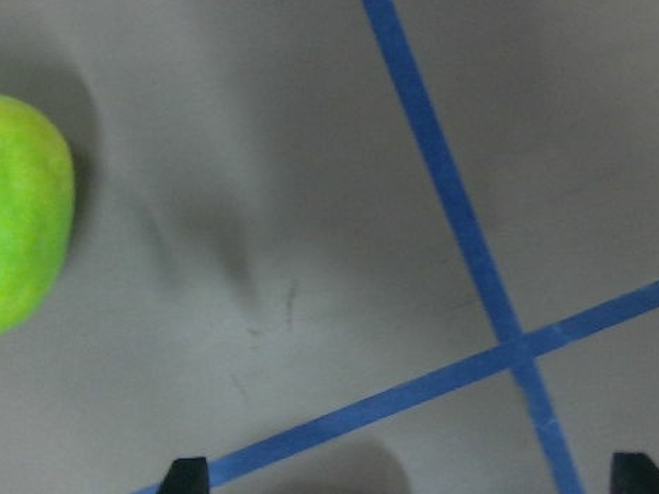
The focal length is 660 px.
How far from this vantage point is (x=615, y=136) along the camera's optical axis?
9.18 inches

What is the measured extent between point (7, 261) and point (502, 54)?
16.8 centimetres

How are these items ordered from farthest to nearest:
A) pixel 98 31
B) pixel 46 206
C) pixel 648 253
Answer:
pixel 648 253, pixel 98 31, pixel 46 206

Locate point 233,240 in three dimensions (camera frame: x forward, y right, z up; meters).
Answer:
(0.234, -0.034, 0.002)

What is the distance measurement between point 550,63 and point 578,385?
0.121m

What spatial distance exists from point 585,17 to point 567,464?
0.550 ft

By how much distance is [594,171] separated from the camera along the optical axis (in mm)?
235

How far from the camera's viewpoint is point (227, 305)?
9.37 inches

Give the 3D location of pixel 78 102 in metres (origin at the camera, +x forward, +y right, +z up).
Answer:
(0.223, -0.084, 0.048)

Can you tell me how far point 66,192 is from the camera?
7.63 inches

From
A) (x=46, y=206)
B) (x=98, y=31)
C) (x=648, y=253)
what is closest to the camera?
(x=46, y=206)

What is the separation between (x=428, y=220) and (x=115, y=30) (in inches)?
4.89

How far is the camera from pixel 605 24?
22.6 centimetres

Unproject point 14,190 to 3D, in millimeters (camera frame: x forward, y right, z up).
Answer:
(172, -81, 14)

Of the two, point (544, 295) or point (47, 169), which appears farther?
point (544, 295)

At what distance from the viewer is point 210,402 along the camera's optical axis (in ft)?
0.801

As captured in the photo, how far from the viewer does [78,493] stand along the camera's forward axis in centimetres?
24.8

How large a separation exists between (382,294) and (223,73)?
0.313 feet

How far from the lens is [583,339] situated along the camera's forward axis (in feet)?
0.807

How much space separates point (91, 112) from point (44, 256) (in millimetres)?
60

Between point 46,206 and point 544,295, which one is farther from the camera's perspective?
point 544,295

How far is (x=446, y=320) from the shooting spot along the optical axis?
24.2 centimetres
